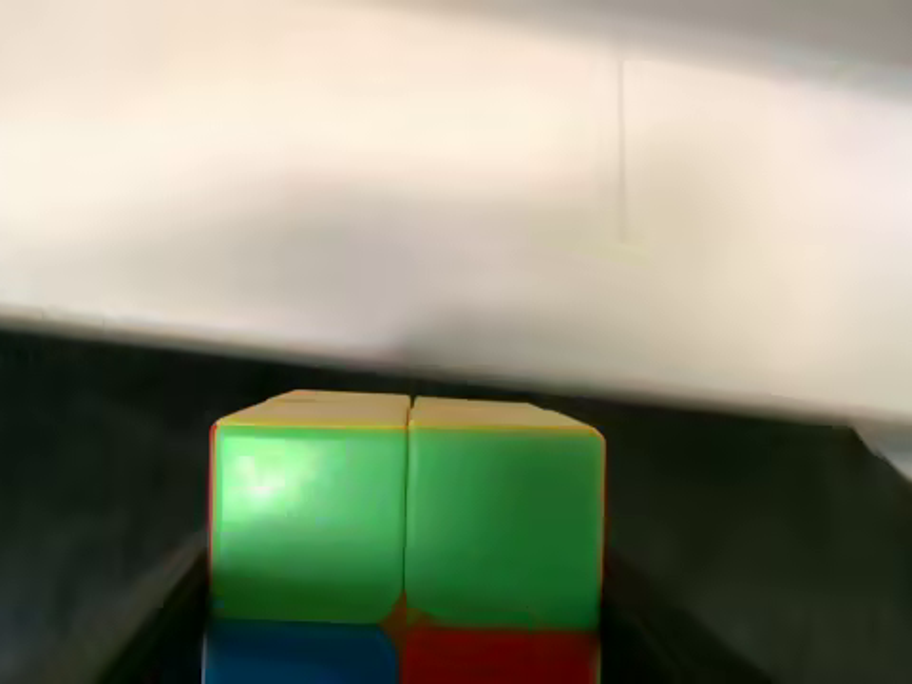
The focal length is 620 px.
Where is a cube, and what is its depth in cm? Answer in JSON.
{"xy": [506, 462], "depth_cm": 7.4}
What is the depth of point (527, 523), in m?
0.074
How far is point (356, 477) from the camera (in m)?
0.074
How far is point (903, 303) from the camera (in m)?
0.240
